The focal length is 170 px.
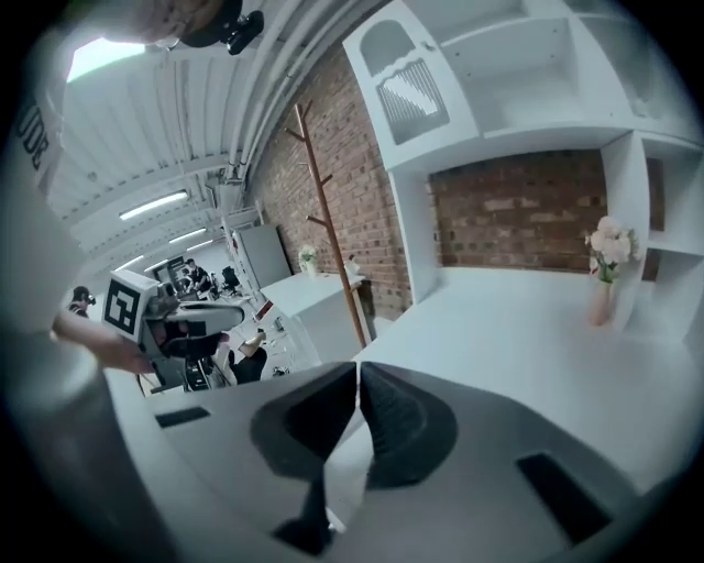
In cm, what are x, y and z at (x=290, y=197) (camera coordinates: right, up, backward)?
(-71.1, 91.9, -162.7)

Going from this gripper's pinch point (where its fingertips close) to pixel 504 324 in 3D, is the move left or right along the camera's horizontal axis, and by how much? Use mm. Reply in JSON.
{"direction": "right", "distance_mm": 433}

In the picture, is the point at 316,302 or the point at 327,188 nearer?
the point at 316,302

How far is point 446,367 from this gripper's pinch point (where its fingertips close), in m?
0.34

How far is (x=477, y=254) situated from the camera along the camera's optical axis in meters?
0.65

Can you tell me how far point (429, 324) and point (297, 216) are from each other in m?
1.69

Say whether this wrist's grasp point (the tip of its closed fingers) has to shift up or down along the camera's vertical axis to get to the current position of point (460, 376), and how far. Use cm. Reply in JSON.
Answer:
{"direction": "down", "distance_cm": 15.0}

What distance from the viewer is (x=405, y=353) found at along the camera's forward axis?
0.41 meters

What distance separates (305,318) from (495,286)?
96.2cm

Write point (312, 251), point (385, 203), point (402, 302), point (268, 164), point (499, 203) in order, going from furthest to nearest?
point (268, 164) → point (312, 251) → point (402, 302) → point (385, 203) → point (499, 203)

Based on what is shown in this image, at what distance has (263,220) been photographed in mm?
2455

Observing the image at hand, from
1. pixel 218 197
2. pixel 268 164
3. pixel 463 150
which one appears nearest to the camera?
pixel 463 150

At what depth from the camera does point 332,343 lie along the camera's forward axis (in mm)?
1082

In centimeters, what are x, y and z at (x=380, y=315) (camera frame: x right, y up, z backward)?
(18.7, -26.4, -132.1)

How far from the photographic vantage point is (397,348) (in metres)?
0.44

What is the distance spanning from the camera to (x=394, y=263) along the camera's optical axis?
1.02 metres

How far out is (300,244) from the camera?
1.86 metres

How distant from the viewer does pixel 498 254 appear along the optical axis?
0.58 m

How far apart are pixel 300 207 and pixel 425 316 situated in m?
1.56

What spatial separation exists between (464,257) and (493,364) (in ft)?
1.77

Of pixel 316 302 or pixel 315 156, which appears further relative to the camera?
pixel 315 156

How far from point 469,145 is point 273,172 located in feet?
7.19

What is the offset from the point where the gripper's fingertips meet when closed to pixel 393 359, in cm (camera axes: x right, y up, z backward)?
(10.2, -14.7, -30.1)

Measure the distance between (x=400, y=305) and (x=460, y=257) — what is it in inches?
20.52

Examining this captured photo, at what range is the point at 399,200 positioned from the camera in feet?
1.70

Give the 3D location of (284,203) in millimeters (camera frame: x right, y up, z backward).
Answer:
(-863, 934, -1797)
